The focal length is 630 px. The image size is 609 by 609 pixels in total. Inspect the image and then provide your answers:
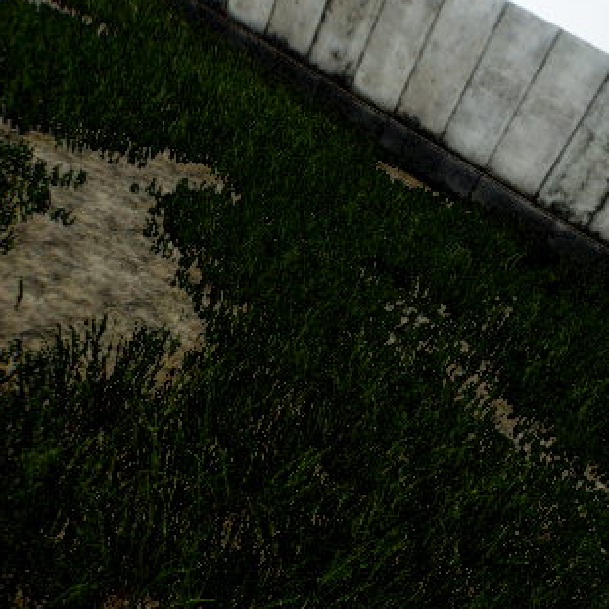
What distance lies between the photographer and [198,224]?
6941mm

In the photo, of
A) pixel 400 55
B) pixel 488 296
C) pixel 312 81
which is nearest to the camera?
pixel 488 296

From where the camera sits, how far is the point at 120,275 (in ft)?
19.4

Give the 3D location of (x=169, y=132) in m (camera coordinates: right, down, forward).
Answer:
(-1.74, -2.23, 8.94)

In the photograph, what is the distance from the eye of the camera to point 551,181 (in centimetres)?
1283

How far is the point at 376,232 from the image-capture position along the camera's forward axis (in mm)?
8480

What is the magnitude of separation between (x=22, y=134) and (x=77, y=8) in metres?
7.21

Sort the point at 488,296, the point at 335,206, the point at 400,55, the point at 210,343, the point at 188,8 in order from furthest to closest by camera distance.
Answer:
the point at 188,8 → the point at 400,55 → the point at 335,206 → the point at 488,296 → the point at 210,343

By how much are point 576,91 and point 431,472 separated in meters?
10.4

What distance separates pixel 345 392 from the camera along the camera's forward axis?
17.0 feet

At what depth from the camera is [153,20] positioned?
47.3ft

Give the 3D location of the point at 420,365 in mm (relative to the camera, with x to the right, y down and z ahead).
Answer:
(1191, 636, 6234)

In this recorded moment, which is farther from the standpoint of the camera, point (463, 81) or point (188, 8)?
point (188, 8)

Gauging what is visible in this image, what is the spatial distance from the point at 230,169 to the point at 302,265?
2.26 m

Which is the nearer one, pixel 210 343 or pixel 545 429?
pixel 210 343

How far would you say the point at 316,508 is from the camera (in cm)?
362

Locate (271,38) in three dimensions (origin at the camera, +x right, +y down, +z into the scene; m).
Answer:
(-0.66, -6.02, 15.47)

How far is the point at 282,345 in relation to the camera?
5468mm

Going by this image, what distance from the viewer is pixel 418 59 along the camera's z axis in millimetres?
13794

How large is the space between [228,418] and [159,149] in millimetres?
5483

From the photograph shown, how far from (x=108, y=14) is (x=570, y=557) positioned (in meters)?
13.3

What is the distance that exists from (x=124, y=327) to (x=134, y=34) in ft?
34.0

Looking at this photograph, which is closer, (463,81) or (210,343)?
(210,343)
